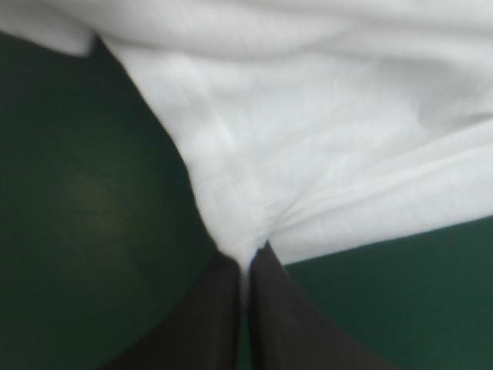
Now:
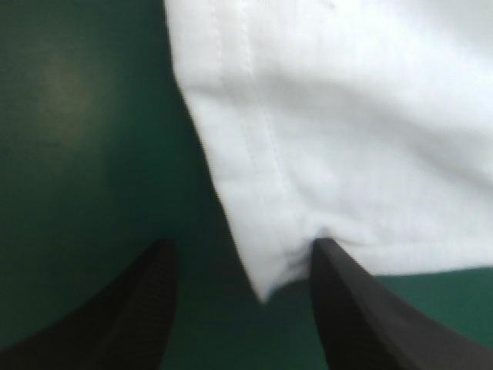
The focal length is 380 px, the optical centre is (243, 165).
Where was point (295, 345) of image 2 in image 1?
out of view
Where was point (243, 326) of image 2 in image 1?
out of view
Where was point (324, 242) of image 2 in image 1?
on the gripper
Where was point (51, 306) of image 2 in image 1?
out of view
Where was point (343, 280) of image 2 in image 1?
on the gripper
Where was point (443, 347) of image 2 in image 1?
on the gripper
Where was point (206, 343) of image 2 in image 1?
out of view
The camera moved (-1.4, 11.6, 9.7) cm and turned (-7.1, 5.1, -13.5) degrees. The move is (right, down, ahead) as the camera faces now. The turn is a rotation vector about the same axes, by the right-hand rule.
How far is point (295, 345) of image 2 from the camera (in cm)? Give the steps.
Same point in image 1: out of view, so can't triangulate
Depth by eye: about 14.0 cm
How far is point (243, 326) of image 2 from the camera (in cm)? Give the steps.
Same point in image 1: out of view, so can't triangulate
Depth by eye: about 13.7 cm
